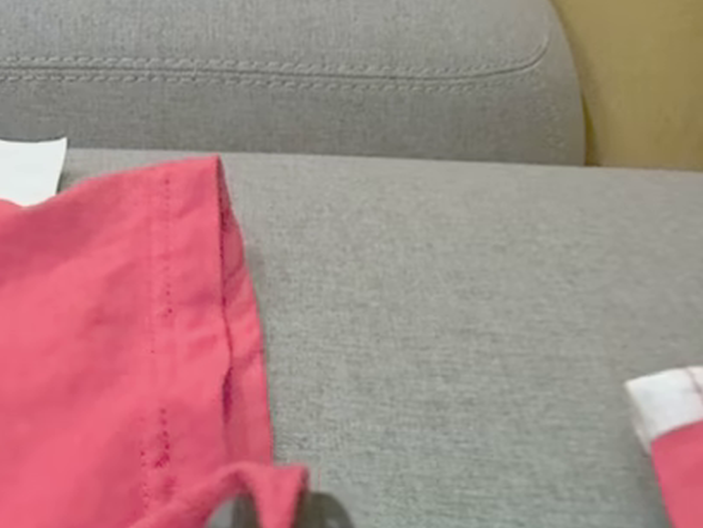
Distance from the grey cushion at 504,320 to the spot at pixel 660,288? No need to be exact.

About 2 in

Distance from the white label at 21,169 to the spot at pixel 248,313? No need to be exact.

About 4 in

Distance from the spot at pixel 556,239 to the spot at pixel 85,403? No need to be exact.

About 6 in

